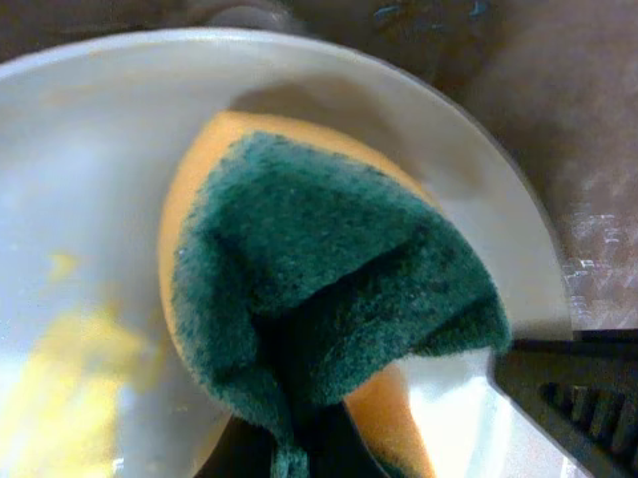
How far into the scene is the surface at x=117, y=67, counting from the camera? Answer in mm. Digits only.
81
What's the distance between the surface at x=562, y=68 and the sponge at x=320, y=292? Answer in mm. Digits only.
124
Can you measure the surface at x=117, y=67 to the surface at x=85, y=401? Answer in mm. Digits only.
69
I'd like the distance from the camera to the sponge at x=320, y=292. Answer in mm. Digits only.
81
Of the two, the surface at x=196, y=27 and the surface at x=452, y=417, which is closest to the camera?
surface at x=196, y=27
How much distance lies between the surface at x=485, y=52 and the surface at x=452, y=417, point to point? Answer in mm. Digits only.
112
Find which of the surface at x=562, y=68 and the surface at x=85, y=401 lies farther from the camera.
surface at x=562, y=68
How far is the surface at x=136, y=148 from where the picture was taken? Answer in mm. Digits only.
87
